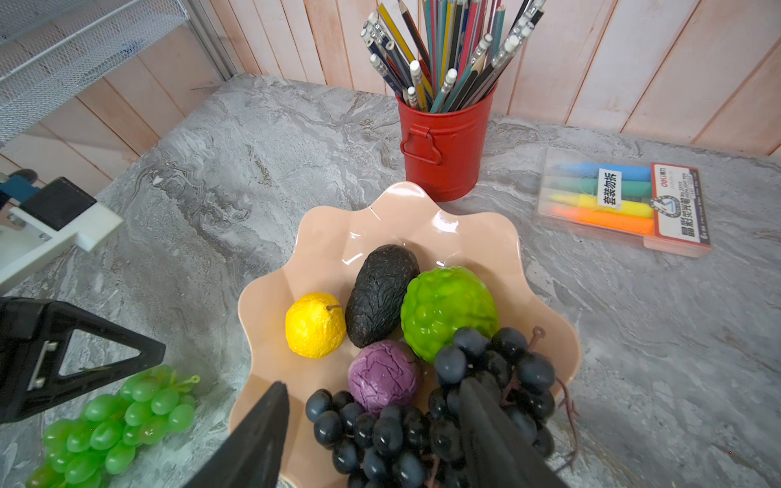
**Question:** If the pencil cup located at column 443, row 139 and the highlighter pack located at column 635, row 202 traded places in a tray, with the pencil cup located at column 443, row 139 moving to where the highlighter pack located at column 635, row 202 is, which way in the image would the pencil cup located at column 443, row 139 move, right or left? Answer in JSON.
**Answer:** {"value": "right"}

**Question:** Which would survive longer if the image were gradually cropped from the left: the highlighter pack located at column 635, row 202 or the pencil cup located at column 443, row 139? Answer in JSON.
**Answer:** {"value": "the highlighter pack"}

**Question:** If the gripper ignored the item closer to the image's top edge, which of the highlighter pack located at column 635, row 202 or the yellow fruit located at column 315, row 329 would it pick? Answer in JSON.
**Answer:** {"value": "the yellow fruit"}

